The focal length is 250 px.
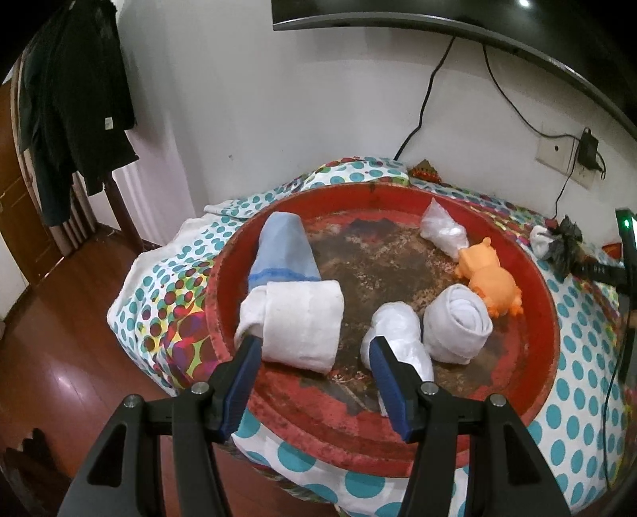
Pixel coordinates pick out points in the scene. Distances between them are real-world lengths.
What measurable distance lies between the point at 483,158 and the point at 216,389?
0.523m

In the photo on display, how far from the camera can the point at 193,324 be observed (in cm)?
19.4

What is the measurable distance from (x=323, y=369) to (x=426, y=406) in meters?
0.089

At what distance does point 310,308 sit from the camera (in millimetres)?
150

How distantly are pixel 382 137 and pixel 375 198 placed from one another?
209 mm

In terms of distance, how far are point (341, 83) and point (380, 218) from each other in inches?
12.20

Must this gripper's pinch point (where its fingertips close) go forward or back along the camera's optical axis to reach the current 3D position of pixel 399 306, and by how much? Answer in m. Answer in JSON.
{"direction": "forward", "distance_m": 0.030}

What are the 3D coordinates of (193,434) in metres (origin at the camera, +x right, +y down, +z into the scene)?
(-0.034, 0.045, 0.052)

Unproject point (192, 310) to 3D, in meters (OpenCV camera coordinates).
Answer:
(-0.114, 0.034, 0.207)

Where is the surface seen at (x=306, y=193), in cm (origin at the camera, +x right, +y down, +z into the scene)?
(-1.0, -10.0, 29.1)

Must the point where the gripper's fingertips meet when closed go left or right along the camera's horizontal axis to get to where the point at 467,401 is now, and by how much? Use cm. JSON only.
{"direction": "right", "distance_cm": 5.6}

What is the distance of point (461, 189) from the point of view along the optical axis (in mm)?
397

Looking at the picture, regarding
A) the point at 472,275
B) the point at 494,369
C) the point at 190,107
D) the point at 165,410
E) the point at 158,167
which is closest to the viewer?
the point at 165,410

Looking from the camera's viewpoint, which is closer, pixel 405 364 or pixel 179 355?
pixel 405 364

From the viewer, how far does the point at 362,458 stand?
8.8cm

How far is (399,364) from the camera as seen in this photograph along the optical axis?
3.60 inches

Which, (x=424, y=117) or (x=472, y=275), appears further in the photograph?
(x=424, y=117)

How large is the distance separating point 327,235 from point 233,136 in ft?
1.563

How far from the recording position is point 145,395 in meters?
0.664

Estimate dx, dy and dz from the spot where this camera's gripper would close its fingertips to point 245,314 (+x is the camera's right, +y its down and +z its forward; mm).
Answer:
(-42, -10, 14)

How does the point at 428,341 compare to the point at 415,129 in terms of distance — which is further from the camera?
the point at 415,129

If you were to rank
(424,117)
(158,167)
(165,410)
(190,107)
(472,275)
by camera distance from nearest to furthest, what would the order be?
(165,410)
(472,275)
(424,117)
(190,107)
(158,167)

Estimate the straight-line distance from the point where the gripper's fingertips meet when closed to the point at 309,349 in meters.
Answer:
0.018

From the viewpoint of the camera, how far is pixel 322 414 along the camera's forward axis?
0.140m

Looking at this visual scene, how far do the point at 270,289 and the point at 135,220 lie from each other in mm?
1465

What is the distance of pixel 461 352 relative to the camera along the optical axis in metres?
0.139

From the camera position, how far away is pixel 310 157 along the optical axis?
517 mm
